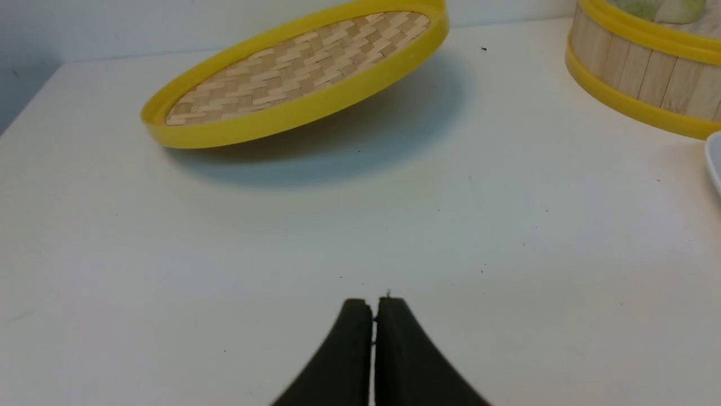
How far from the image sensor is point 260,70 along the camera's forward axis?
47.4 centimetres

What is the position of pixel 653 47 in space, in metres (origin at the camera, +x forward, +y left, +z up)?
(0.365, -0.208, 0.116)

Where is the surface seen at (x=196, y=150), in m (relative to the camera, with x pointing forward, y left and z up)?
(0.404, 0.131, 0.047)

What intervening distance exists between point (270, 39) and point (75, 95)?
0.191m

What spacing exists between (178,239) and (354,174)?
0.128 metres

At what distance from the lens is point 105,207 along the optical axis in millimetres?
357

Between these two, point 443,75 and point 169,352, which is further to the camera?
point 443,75

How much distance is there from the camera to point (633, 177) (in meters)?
0.350

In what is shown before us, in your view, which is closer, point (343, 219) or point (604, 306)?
point (604, 306)

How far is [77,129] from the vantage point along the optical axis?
1.435 feet

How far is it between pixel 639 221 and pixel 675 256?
31 mm

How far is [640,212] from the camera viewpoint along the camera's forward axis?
12.80 inches

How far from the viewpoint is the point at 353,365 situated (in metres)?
0.085

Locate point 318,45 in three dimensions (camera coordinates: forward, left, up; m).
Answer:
(0.482, 0.042, 0.155)

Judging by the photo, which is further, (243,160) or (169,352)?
(243,160)

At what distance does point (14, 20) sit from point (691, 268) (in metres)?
0.618

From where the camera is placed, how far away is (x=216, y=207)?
0.351m

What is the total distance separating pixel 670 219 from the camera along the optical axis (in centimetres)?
31.9

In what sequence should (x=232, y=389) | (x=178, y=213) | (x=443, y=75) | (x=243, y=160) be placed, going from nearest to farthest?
(x=232, y=389) → (x=178, y=213) → (x=243, y=160) → (x=443, y=75)

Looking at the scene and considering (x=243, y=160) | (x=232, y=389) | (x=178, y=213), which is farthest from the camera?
(x=243, y=160)

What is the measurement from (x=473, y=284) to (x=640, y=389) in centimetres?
9.4

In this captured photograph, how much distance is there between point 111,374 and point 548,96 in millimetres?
380

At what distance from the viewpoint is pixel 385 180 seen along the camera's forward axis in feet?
1.191
